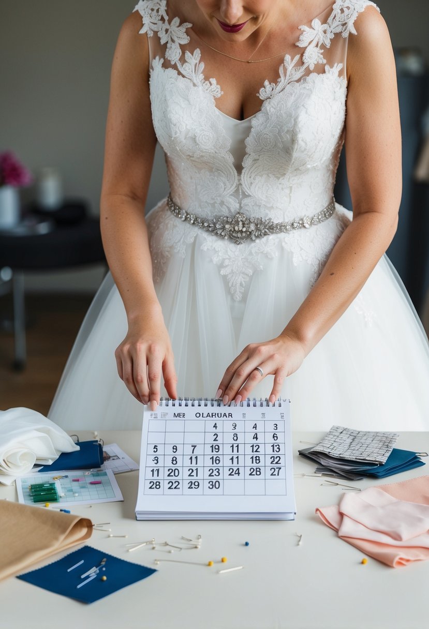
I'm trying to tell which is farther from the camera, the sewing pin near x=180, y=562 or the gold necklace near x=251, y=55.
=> The gold necklace, it's more distant.
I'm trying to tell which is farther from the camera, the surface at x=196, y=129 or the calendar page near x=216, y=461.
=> The surface at x=196, y=129, it's more distant.
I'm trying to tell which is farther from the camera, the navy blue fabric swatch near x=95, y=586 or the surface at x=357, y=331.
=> The surface at x=357, y=331, it's more distant.
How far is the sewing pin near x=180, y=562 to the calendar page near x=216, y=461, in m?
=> Best guess: 0.15 m.
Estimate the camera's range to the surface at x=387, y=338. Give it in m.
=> Looks like 1.81 m.
